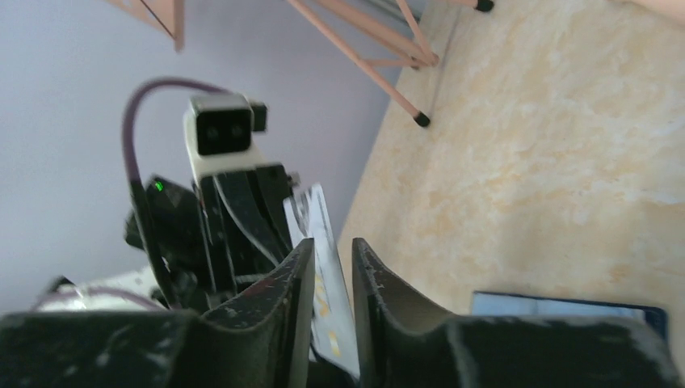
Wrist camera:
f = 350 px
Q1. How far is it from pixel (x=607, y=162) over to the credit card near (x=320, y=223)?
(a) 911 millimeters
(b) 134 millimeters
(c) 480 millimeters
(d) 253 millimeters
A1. d

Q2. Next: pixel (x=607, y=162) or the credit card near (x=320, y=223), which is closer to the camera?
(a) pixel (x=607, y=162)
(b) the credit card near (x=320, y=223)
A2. b

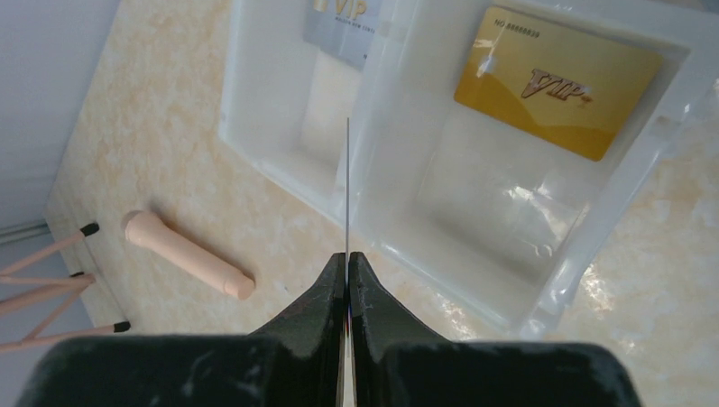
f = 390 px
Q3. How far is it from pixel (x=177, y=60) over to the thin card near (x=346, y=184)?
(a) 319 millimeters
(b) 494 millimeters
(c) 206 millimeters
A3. a

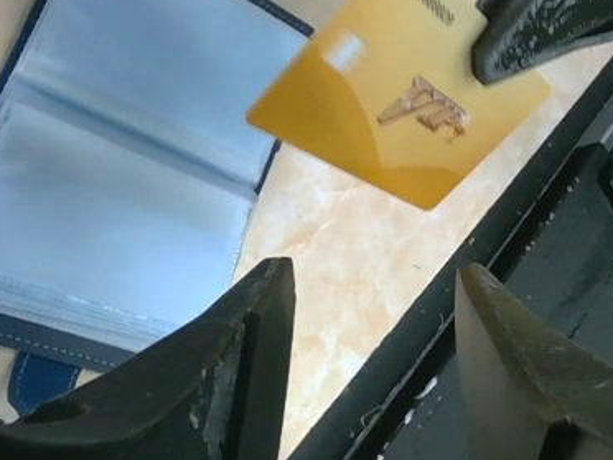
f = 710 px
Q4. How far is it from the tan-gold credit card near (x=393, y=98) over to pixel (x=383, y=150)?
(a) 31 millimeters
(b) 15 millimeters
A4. b

